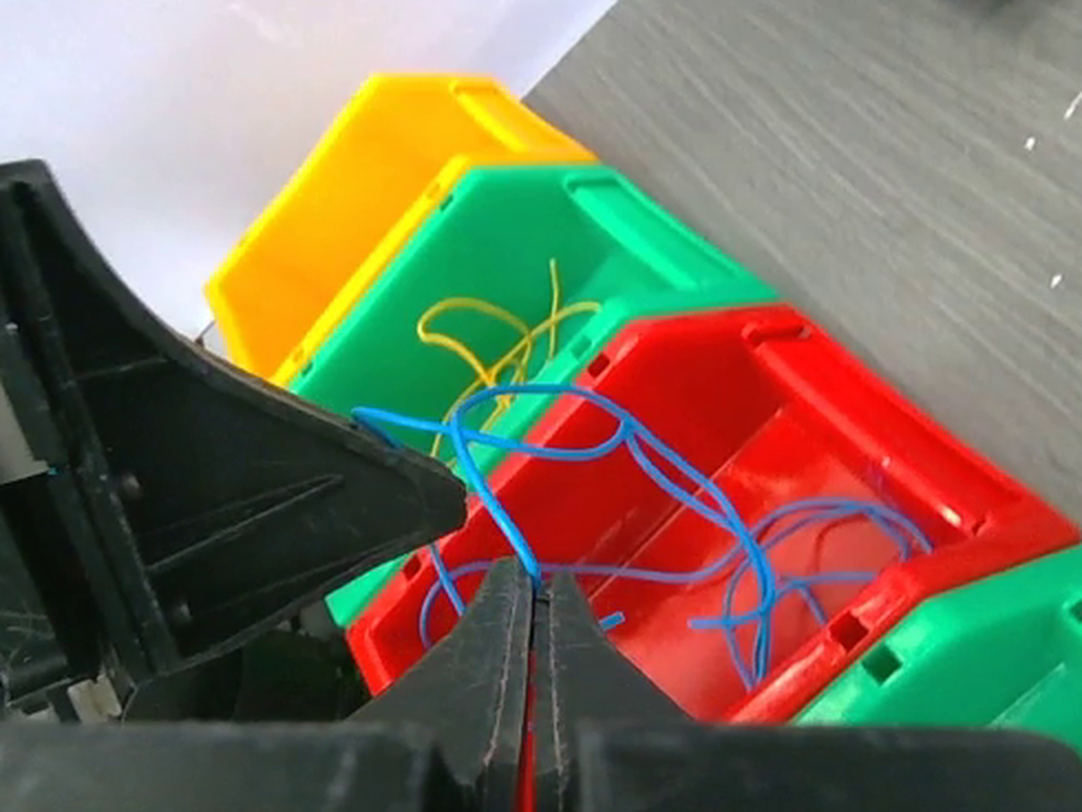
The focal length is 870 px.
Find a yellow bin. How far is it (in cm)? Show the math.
Pixel: (409, 131)
Endpoints: (214, 313), (511, 97)
Span in pixels = sqrt((511 - 214)^2 + (313 - 97)^2) = 367 px
Physical span ≈ 17.8 cm
Distance = focal length * physical span / span in pixels = 870 * 17.8 / 367 = 42.2 cm
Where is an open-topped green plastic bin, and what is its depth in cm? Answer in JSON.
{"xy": [1067, 647], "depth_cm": 21.2}
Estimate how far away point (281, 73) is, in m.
0.482
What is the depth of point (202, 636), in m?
0.179
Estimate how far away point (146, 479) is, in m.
0.168
